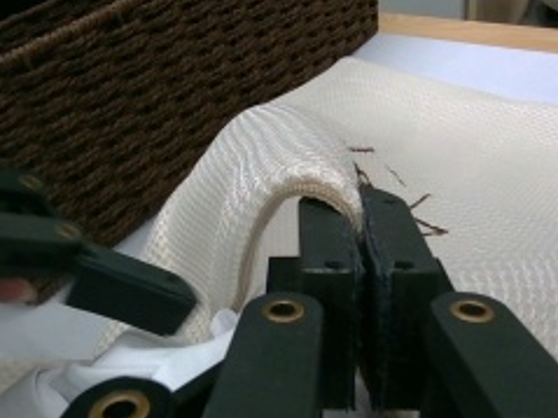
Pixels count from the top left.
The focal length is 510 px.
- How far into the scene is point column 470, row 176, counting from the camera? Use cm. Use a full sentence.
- Point column 470, row 176 appears at a camera distance of 28.8 centimetres.
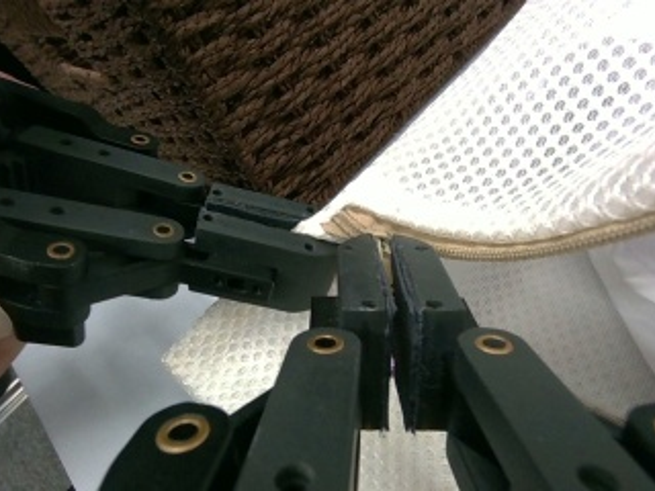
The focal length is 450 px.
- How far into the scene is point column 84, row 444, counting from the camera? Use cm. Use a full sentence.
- Point column 84, row 444 appears at a camera distance of 17.1 centimetres.
